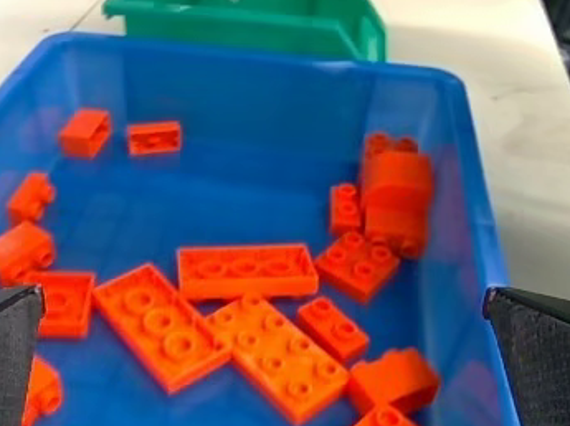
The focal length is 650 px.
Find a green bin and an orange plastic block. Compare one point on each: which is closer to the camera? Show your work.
Green bin: at (296, 4), depth ≈ 46.9 cm
Orange plastic block: at (157, 322), depth ≈ 27.2 cm
Compare the depths: 27.2 < 46.9
Answer: orange plastic block
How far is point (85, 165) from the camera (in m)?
0.373
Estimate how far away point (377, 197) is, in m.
0.319
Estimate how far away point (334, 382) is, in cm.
25.0
